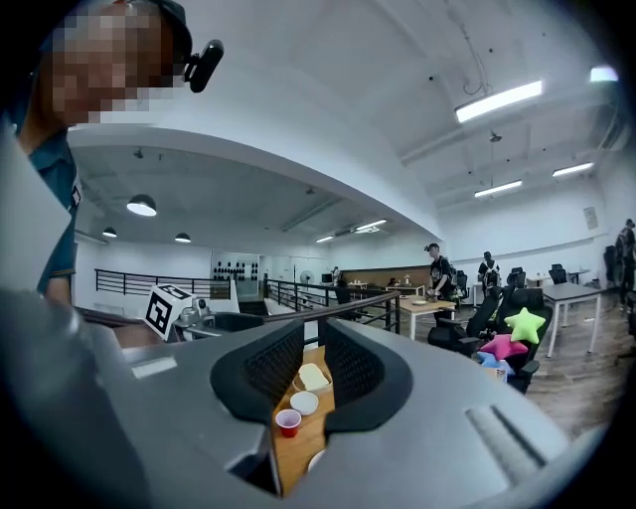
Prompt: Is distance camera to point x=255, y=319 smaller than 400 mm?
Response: Yes.

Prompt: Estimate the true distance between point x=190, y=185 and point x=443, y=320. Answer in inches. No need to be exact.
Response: Around 235 in, point to point.

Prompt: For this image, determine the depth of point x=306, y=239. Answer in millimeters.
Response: The depth is 7283 mm.

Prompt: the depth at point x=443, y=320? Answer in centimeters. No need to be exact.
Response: Roughly 124 cm from the viewpoint.

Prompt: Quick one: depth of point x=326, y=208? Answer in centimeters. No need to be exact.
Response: It's roughly 481 cm from the lens.

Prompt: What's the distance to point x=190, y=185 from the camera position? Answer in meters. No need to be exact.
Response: Roughly 3.32 m.

